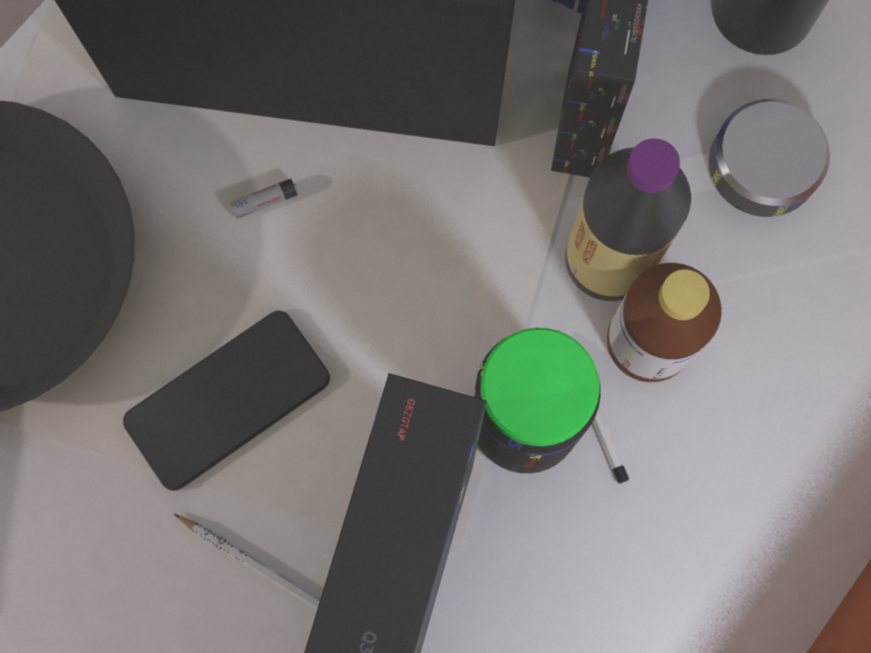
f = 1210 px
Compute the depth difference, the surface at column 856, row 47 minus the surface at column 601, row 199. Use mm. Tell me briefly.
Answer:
190 mm farther.
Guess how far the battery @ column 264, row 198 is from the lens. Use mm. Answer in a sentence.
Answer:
I'd say 915 mm.
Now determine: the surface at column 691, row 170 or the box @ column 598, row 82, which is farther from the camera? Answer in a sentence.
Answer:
The surface at column 691, row 170 is more distant.
